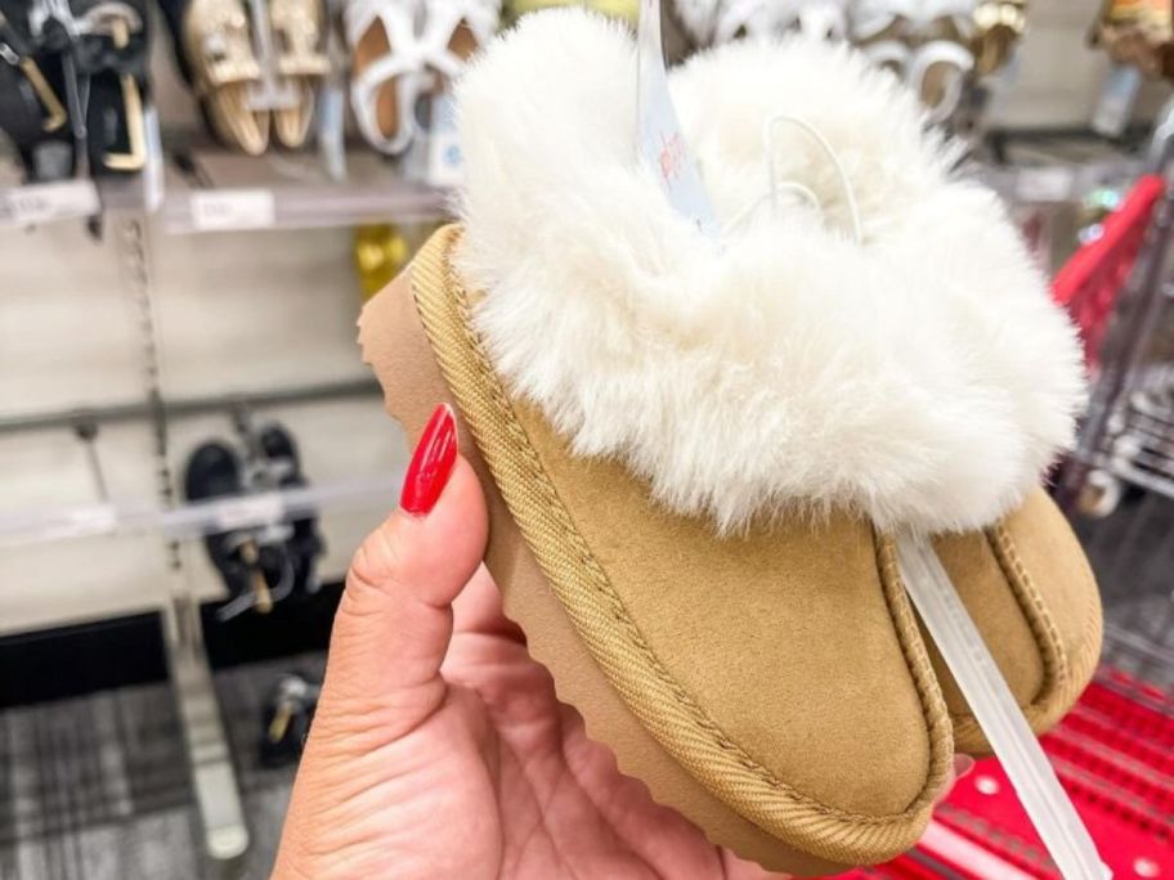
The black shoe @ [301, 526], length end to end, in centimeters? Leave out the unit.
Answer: 15
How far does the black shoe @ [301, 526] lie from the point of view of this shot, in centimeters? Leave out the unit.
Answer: 133
